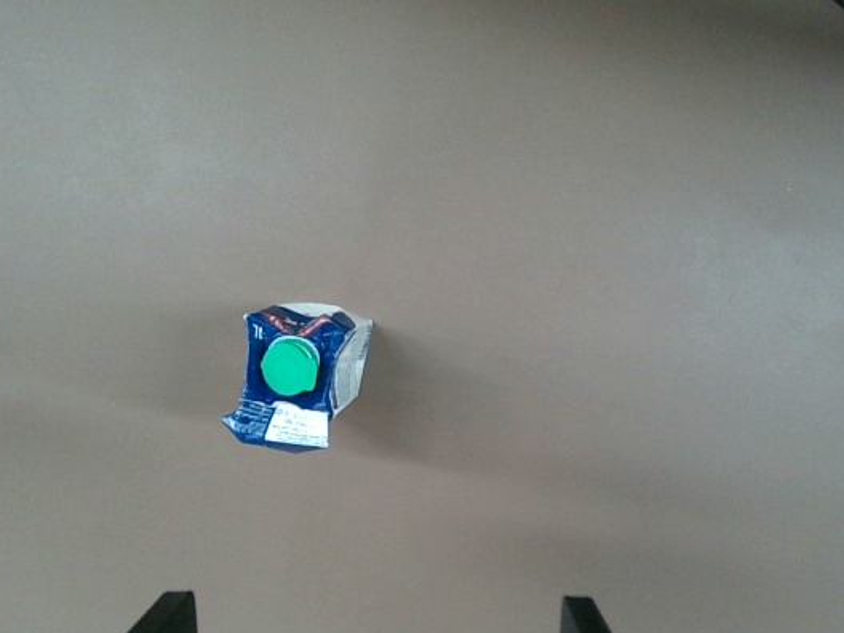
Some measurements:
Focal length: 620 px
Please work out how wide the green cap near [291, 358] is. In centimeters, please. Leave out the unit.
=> 3.4
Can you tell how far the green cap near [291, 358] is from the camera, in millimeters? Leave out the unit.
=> 363
